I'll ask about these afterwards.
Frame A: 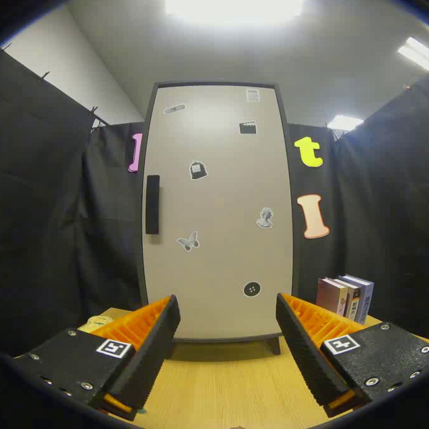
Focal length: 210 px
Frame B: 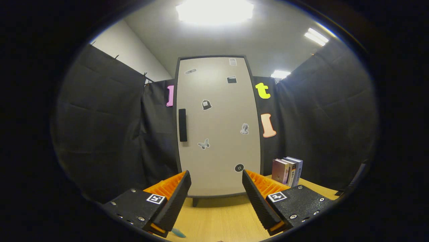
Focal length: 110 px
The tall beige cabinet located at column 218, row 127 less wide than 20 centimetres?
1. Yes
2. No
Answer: 2
